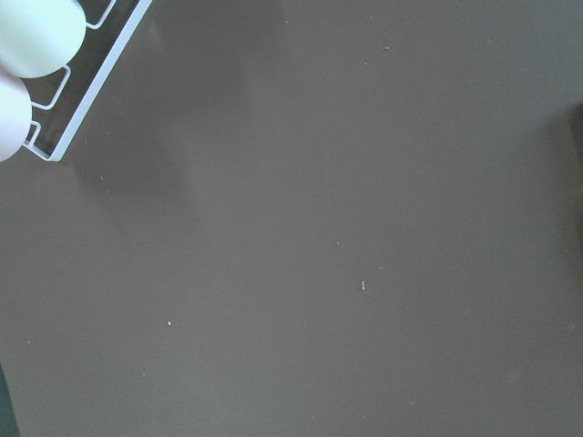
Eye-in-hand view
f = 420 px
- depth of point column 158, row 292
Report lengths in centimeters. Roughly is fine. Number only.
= 40
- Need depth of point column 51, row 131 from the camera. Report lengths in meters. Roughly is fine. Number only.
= 0.40
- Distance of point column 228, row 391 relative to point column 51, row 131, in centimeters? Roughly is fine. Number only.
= 30
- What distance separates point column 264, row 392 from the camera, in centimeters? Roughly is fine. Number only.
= 40
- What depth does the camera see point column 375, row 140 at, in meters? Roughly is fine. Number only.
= 0.37
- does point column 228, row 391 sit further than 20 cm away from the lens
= yes
